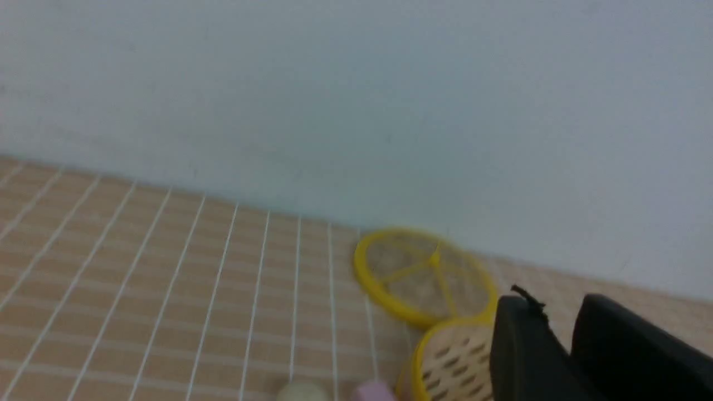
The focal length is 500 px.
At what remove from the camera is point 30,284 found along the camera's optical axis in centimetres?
51.2

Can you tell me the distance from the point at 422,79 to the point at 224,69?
0.827 ft

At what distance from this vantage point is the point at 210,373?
19.36 inches

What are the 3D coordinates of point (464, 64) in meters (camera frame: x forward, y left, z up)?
(0.649, -0.136, 0.183)

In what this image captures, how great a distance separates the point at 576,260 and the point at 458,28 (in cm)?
47.2

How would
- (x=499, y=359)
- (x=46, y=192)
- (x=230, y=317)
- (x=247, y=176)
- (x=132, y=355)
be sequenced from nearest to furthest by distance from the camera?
(x=499, y=359)
(x=132, y=355)
(x=230, y=317)
(x=46, y=192)
(x=247, y=176)

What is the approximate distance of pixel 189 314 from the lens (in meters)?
0.544

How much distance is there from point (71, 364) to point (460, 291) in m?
0.465

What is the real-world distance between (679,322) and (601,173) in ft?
1.021

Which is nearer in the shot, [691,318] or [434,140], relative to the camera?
[434,140]

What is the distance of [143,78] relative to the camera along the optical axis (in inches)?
24.88

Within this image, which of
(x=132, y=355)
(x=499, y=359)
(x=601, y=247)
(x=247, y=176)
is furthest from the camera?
(x=601, y=247)

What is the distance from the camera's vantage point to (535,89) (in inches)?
26.68

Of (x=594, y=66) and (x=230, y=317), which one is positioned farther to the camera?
(x=594, y=66)

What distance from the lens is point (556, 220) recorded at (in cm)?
81.3

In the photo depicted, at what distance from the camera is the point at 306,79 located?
0.646 metres

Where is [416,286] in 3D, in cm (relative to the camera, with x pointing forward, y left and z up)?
(67.3, -7.6, -10.7)

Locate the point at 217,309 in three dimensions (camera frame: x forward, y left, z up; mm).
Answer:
(562, 158, -115)

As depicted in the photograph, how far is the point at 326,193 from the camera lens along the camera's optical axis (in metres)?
0.750

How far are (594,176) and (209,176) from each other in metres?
0.572

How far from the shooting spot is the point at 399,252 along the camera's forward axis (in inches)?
28.78

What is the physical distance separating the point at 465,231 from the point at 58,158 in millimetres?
603

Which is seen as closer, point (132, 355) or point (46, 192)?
point (132, 355)
